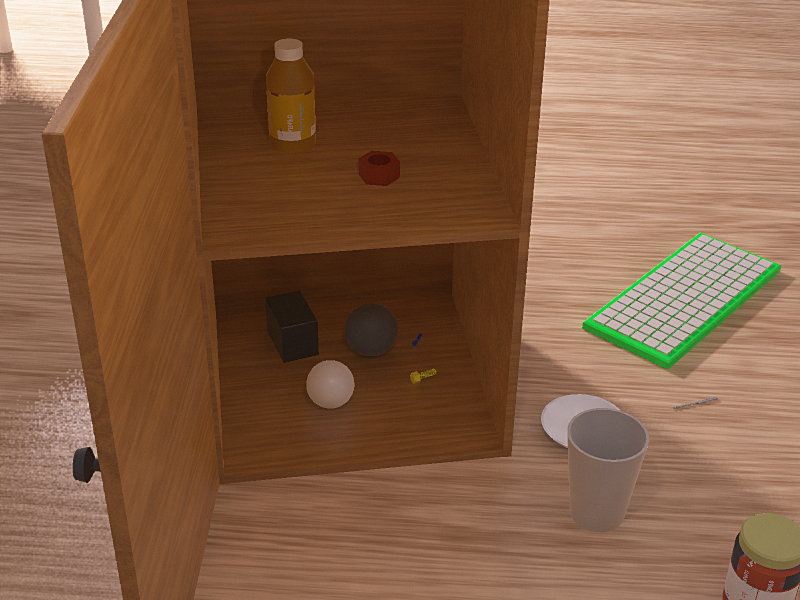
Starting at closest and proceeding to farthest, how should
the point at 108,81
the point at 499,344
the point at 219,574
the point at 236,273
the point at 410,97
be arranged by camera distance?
the point at 108,81 → the point at 219,574 → the point at 499,344 → the point at 410,97 → the point at 236,273

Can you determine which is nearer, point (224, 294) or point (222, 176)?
point (222, 176)

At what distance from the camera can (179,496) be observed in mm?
1136

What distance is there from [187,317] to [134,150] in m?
0.257

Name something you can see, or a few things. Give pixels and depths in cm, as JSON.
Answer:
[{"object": "ball", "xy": [330, 384], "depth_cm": 141.7}]

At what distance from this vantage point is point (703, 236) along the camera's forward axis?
1768mm

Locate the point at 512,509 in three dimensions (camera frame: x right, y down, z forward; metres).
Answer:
(0.123, 0.229, 1.333)

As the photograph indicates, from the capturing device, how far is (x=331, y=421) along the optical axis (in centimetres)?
143.4

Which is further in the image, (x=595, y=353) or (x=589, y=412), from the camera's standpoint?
(x=595, y=353)

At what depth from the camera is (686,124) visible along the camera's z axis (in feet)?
6.885

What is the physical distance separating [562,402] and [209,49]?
0.584 m

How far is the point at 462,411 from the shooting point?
145.1 centimetres

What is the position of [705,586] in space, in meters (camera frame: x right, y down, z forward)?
(0.311, 0.292, 1.246)

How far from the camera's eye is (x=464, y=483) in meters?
1.366

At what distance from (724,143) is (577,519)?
3.123 feet

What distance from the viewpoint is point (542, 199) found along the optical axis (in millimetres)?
1884

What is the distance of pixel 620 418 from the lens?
1.298 meters

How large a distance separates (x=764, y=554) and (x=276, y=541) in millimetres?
494
